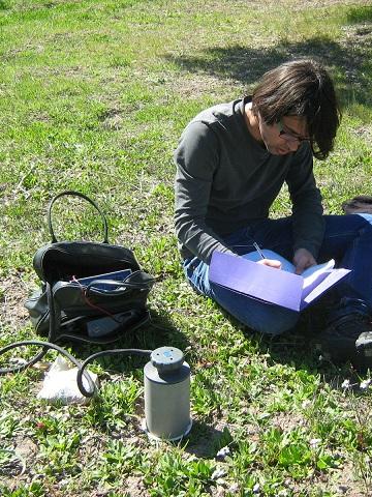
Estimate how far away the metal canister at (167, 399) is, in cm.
257.4
